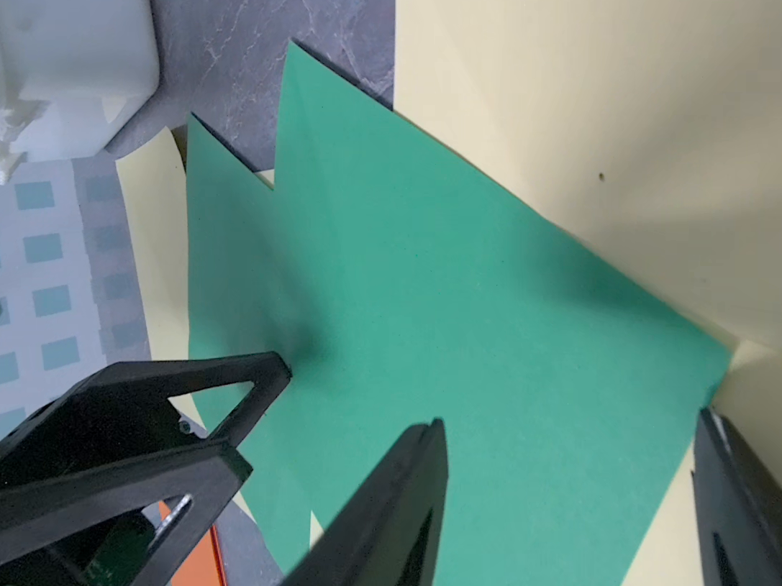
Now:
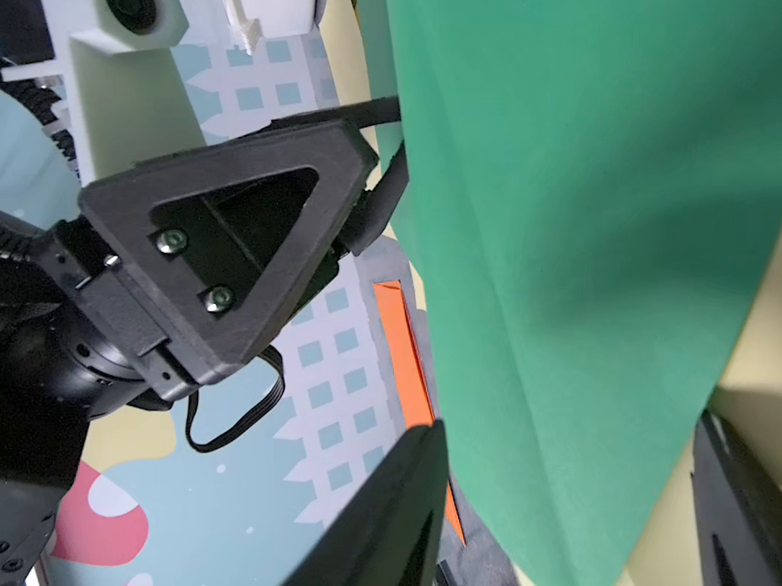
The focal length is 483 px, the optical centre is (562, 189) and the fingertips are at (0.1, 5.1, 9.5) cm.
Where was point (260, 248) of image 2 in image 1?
[105, 579]
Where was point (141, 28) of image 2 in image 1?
out of view
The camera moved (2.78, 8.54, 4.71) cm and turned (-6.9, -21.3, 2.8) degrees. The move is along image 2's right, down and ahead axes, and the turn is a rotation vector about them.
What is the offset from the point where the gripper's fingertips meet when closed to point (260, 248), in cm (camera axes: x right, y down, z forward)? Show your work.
In image 1: (105, 579)
Lens distortion: small, but non-square pixels can throw off triangulation
Estimated depth: about 17.0 cm
Right of the camera: about -10.6 cm
Down from the camera: about 1.9 cm
Offset = (right, down, depth) - fingertips = (-10.6, 1.9, 17.0) - (0.1, 5.1, 9.5) = (-10.7, -3.2, 7.5) cm
If I closed now, would that point be between the fingertips? no
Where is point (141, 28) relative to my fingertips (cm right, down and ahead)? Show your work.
In image 1: out of view, so can't triangulate
Estimated depth: about 17.7 cm
Right of the camera: about -15.5 cm
Down from the camera: about -5.5 cm
Offset = (right, down, depth) - fingertips = (-15.5, -5.5, 17.7) - (0.1, 5.1, 9.5) = (-15.6, -10.6, 8.2) cm
If I closed now, would that point be between the fingertips? no
